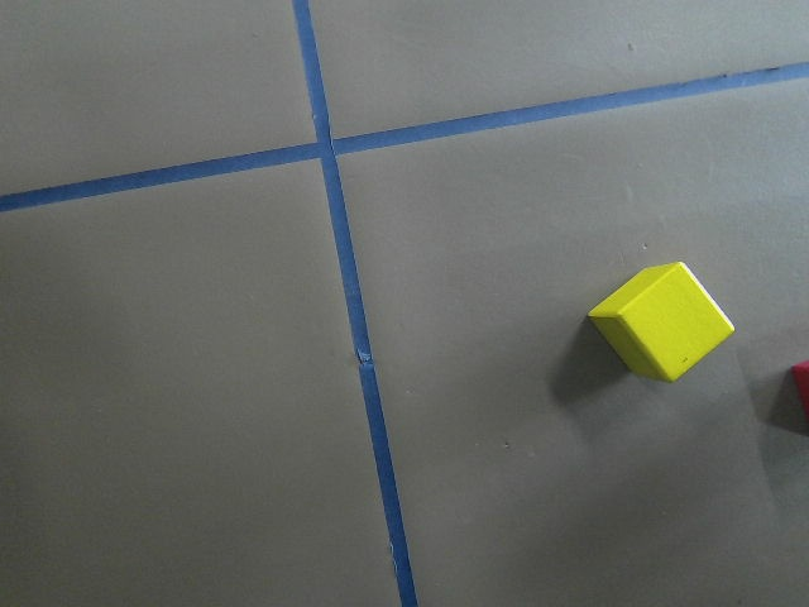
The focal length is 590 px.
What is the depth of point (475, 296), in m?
0.368
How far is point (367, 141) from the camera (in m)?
0.368
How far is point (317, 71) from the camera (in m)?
0.368
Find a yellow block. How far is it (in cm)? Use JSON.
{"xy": [661, 321], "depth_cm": 32.4}
